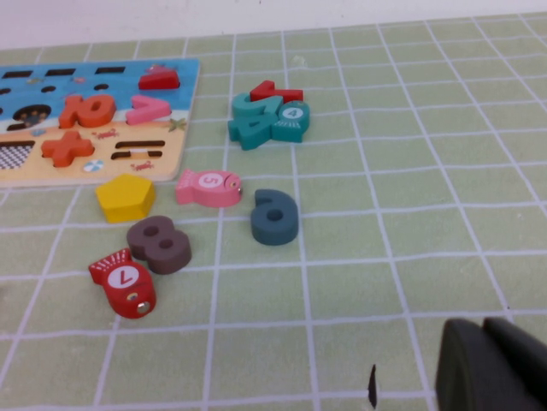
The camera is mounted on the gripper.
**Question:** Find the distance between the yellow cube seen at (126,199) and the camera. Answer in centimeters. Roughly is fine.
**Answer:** 38

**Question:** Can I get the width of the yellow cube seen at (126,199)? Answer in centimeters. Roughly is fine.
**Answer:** 4

